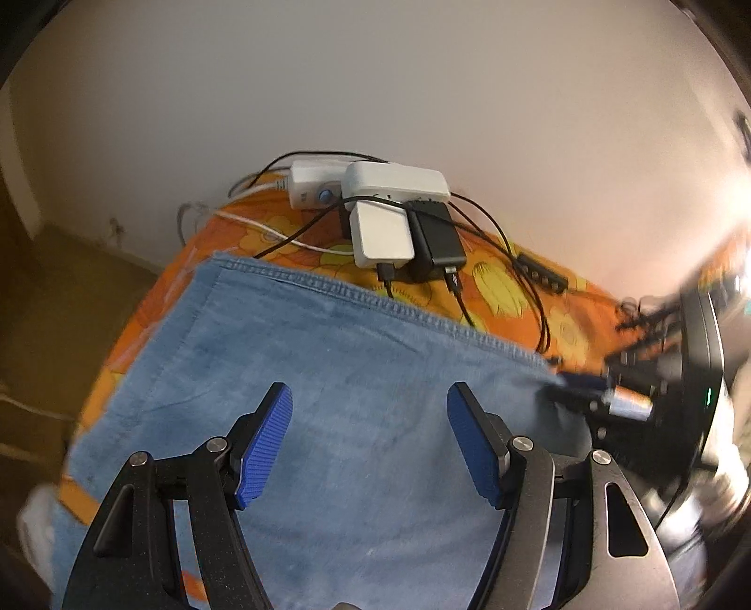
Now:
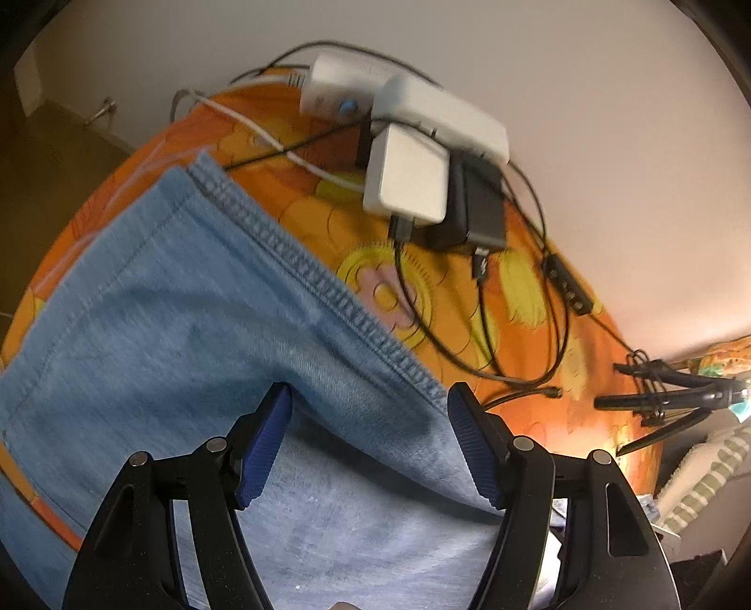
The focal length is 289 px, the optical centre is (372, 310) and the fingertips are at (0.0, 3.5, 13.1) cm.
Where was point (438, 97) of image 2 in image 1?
[385, 171]
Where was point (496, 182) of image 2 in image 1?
[445, 215]
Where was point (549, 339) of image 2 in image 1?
[537, 321]
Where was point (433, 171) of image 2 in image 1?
[397, 224]
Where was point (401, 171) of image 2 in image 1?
[374, 231]
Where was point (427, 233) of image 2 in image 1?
[409, 271]
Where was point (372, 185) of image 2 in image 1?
[357, 248]
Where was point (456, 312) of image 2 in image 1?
[448, 321]
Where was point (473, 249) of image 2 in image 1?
[443, 270]
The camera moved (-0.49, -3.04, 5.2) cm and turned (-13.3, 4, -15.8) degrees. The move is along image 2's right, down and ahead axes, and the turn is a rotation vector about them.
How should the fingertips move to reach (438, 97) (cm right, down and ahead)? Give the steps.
Same point in image 1: (385, 171)
Lens distortion: too large to triangulate
Estimated depth ~ 12.7 cm
Right of the camera ~ 3.7 cm
Down from the camera ~ -12.0 cm
From the fingertips = (right, down, depth) - fingertips = (3.7, -12.0, 12.7) - (0.0, 3.5, 13.1) = (3.7, -15.5, -0.4) cm
Between the fingers? no
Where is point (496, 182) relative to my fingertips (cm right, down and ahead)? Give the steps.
Same point in image 1: (445, 215)
Lens distortion: too large to triangulate
Estimated depth ~ 15.1 cm
Right of the camera ~ 7.5 cm
Down from the camera ~ -7.7 cm
From the fingertips = (right, down, depth) - fingertips = (7.5, -7.7, 15.1) - (0.0, 3.5, 13.1) = (7.5, -11.2, 2.0) cm
Between the fingers? no
